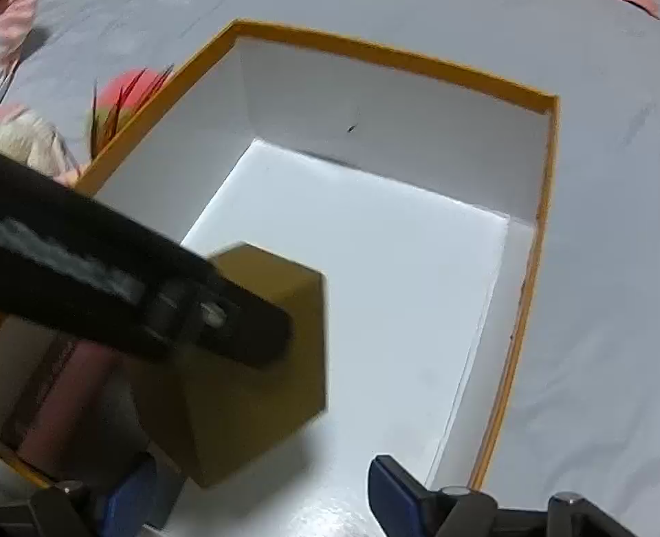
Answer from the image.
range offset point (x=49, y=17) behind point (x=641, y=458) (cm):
33.5
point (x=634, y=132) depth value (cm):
48.4
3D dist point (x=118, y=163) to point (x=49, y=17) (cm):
55.5
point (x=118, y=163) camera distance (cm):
25.9
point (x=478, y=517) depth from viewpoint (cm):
8.0
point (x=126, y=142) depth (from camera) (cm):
26.2
